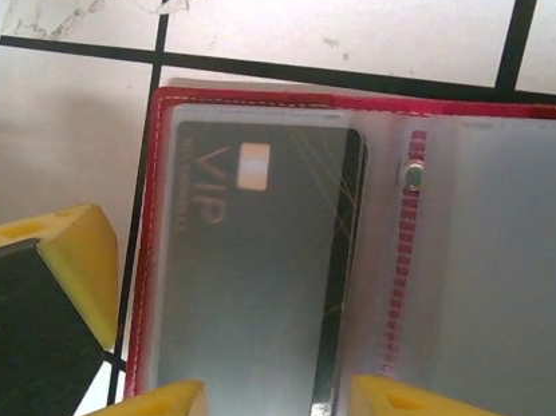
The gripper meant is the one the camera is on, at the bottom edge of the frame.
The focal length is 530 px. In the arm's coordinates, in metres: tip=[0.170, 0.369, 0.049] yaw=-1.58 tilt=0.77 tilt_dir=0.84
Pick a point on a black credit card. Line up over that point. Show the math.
Black credit card: at (252, 298)
Going straight down, the gripper lands at: (351, 368)
Gap right in the image ≈ -0.025 m
Gap up in the image ≈ 0.014 m
Image right, in the arm's axes = (cos(yaw), sin(yaw)) = (cos(-1.58), sin(-1.58)) = (-0.009, -1.000)
Image up, in the arm's axes = (-sin(yaw), cos(yaw)) = (1.000, -0.009)
Move = gap right * image right + gap up * image up = -0.025 * (-0.009, -1.000) + 0.014 * (1.000, -0.009) = (0.014, 0.025) m
New position = tip + move = (0.170, 0.369) + (0.014, 0.025) = (0.184, 0.394) m
Distance to move = sqrt(0.014^2 + 0.025^2) = 0.029 m
Lined up to begin with (within 0.02 m)? 0.029 >= 0.02, so no
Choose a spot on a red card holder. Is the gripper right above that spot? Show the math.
Red card holder: at (413, 126)
Going straight down, the gripper lands at: (351, 368)
Gap right in the image ≈ 0.016 m
Gap up in the image ≈ 0.051 m
Image right, in the arm's axes = (cos(yaw), sin(yaw)) = (cos(-1.58), sin(-1.58)) = (-0.009, -1.000)
Image up, in the arm's axes = (-sin(yaw), cos(yaw)) = (1.000, -0.009)
Move = gap right * image right + gap up * image up = 0.016 * (-0.009, -1.000) + 0.051 * (1.000, -0.009) = (0.051, -0.016) m
New position = tip + move = (0.170, 0.369) + (0.051, -0.016) = (0.221, 0.353) m
Distance to move = sqrt(0.051^2 + (-0.016)^2) = 0.053 m
Lined up (within 0.02 m)? 0.053 >= 0.02, so no
